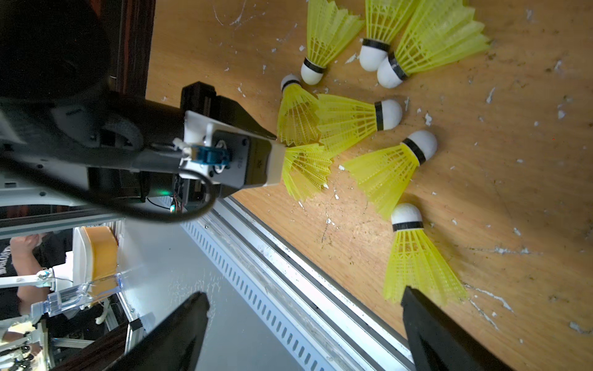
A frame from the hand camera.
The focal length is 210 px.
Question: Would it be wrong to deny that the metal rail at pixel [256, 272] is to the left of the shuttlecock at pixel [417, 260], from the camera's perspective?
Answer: yes

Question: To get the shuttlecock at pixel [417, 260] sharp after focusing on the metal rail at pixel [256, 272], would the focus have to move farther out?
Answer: no

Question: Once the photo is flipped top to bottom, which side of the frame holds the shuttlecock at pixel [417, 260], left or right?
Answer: right

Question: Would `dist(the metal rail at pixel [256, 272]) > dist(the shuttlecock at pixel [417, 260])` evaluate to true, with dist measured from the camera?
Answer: yes

